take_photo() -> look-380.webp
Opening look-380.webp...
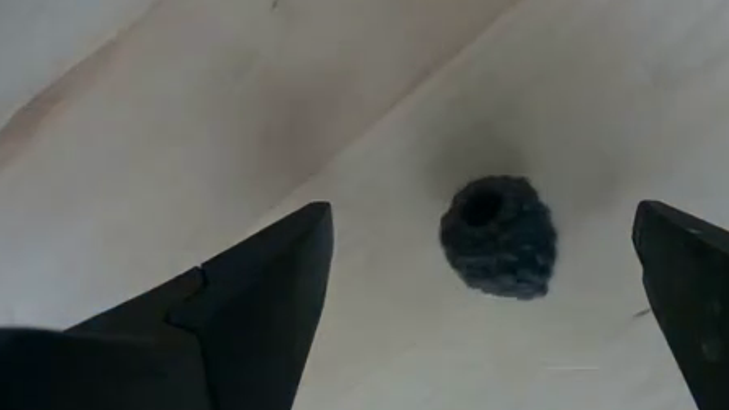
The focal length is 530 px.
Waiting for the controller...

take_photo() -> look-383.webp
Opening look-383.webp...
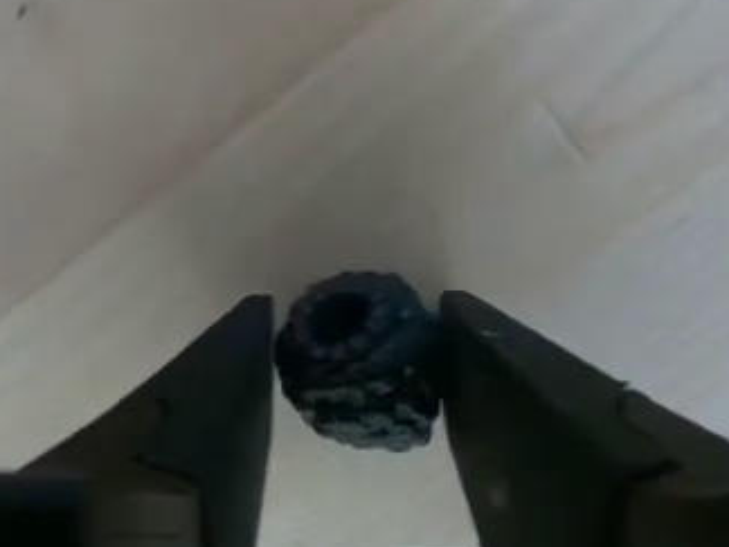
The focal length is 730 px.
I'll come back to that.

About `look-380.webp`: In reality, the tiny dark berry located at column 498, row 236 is 23 millimetres wide.
